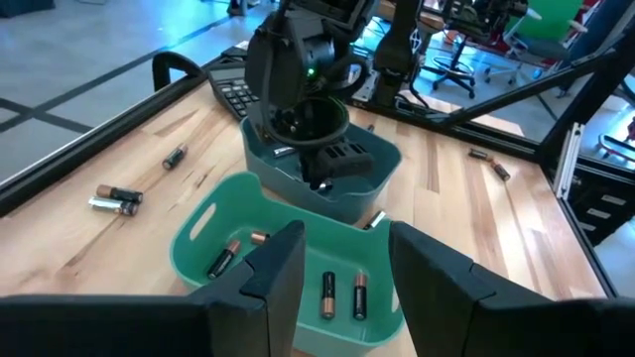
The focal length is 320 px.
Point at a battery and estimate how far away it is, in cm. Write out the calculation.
Position in the image: (122, 207)
Edge pixels: (88, 201), (137, 210)
Size in the image = √((137 - 88)² + (210 - 201)²) = 50 px
True size ≈ 5.4 cm
Depth = focal length × true size / size in the image = 320 × 5.4 / 50 = 34.6 cm
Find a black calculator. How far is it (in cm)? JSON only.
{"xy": [232, 93], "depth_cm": 58.8}
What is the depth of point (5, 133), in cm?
162.8
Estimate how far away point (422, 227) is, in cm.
45.8
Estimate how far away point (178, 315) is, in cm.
3.5
